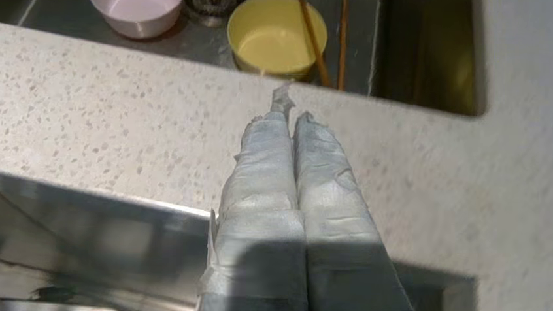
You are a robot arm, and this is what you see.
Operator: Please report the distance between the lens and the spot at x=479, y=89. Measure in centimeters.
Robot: It's roughly 28.5 centimeters from the lens.
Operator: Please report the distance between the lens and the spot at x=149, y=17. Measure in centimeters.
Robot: It's roughly 54.9 centimeters from the lens.
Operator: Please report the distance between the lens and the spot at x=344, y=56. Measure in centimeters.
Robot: It's roughly 55.5 centimeters from the lens.
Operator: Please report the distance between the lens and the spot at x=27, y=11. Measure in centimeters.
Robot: It's roughly 53.6 centimeters from the lens.
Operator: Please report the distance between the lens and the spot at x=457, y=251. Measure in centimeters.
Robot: It's roughly 23.0 centimeters from the lens.
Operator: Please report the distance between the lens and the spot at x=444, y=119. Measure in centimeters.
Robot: It's roughly 26.6 centimeters from the lens.
